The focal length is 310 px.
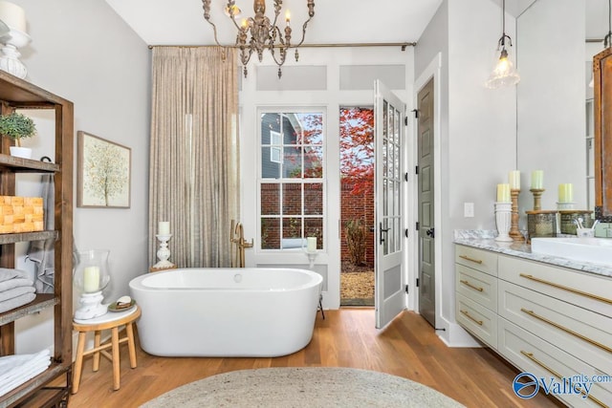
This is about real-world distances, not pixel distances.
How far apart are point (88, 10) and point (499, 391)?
157 inches

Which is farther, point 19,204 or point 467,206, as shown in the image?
point 467,206

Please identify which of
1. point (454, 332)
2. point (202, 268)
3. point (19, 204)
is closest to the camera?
point (19, 204)

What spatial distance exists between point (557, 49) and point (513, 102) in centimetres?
44

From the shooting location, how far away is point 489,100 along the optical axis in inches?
102

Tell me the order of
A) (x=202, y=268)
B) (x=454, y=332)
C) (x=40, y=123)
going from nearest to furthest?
(x=40, y=123) → (x=454, y=332) → (x=202, y=268)

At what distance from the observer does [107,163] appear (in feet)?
8.79

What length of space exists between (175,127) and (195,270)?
1504mm

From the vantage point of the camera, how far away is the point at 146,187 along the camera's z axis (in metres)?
3.30

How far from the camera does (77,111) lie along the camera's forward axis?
2363 millimetres

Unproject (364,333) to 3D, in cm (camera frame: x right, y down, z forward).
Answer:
(53, 117, 279)

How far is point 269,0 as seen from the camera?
2715 millimetres

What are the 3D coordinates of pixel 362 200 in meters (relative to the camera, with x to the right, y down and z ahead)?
(1.00, -0.07, 5.48)

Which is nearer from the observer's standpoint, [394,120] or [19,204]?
[19,204]

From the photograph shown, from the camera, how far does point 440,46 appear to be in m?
2.74

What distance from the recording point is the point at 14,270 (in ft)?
5.05

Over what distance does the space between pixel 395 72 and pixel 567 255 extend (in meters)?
2.57

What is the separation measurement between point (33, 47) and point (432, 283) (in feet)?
11.6

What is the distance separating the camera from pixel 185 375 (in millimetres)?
2117

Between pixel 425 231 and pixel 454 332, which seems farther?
pixel 425 231

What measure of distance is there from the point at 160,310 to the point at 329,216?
1.88 meters

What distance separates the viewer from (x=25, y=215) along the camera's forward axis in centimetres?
152

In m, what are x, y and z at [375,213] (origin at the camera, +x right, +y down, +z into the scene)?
(0.63, 0.09, 2.83)
